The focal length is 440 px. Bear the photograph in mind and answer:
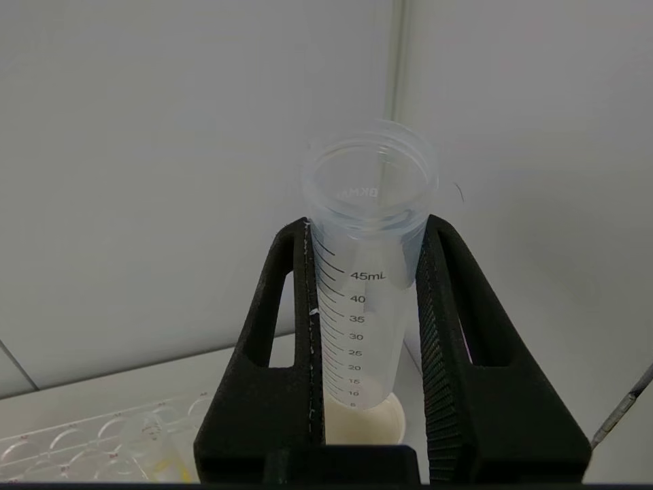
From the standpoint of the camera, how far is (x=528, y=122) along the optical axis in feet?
0.804

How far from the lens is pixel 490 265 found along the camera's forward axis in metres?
0.309

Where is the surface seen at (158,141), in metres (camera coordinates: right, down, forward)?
(-0.136, -0.084, 0.361)

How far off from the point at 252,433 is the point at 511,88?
24.0 centimetres

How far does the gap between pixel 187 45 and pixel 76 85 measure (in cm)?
8.4

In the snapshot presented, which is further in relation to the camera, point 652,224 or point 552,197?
point 552,197

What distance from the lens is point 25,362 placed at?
46.2 cm

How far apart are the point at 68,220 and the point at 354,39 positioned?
0.284m

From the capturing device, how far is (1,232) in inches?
14.51

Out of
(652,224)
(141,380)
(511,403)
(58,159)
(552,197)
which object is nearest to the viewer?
(511,403)

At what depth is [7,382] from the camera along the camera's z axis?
473 millimetres

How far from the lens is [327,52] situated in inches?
14.08

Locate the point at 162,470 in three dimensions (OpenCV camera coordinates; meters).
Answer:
(-0.130, 0.178, 0.346)

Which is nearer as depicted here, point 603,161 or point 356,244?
point 356,244

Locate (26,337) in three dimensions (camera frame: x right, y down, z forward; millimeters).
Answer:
(-303, 93, 443)

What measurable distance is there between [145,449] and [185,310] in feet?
0.463

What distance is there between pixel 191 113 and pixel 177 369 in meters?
0.289

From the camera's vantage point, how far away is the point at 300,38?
1.130 feet

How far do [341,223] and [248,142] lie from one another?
0.894ft

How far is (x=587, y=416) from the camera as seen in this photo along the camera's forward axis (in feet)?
0.806

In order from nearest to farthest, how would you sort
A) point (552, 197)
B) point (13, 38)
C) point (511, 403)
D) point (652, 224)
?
point (511, 403) → point (652, 224) → point (552, 197) → point (13, 38)

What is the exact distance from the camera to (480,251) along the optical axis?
0.319 meters

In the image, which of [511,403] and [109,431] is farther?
[109,431]
